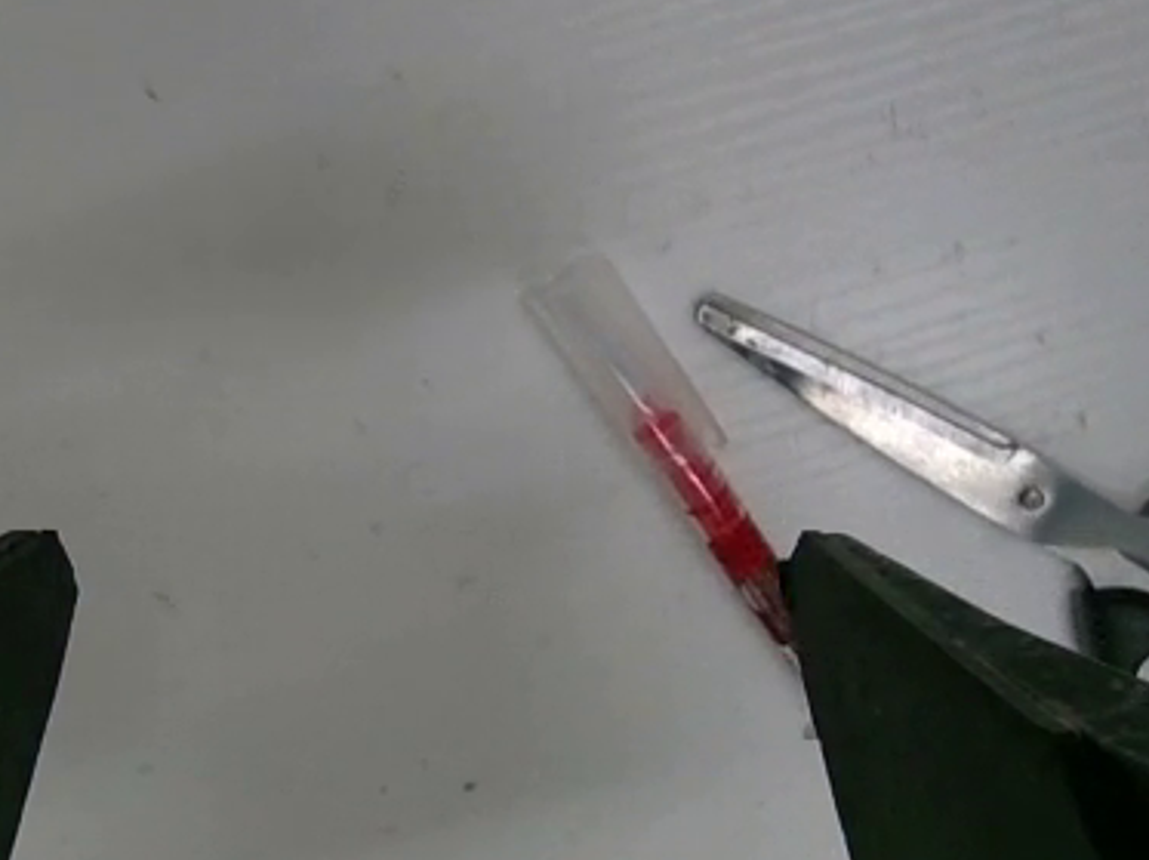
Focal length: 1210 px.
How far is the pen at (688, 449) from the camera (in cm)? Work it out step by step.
Real size ≈ 1.4 cm
Endpoints: (654, 473), (717, 429)
Apparent size = √((717 − 654)² + (473 − 429)²) = 77 px
Depth = focal length × real size / apparent size = 1210 × 1.4 / 77 = 22.0 cm
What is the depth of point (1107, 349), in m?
0.210
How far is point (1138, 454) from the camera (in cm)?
21.8
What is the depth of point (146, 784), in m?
0.245
